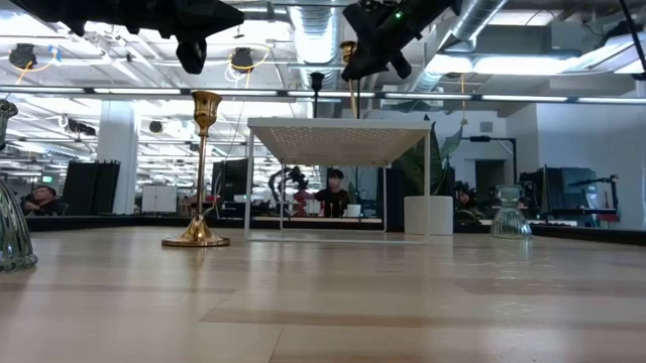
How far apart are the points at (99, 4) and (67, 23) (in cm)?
4.9
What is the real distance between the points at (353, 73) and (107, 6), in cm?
36.7
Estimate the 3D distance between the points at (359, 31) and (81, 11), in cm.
36.0
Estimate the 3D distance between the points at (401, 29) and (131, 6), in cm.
38.2
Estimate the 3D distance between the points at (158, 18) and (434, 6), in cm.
39.7
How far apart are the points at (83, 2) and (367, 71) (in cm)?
41.4
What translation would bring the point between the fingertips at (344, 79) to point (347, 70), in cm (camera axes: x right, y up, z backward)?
0.5, 1.3, 1.2
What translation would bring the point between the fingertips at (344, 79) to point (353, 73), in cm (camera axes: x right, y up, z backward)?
1.5, 0.4, 2.2
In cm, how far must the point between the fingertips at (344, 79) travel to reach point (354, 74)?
2.7
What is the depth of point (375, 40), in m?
0.51
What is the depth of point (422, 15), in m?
0.52
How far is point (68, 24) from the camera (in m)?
0.40
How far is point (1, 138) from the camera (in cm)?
40.4
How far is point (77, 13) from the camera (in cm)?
40.4
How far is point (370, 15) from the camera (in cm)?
56.1
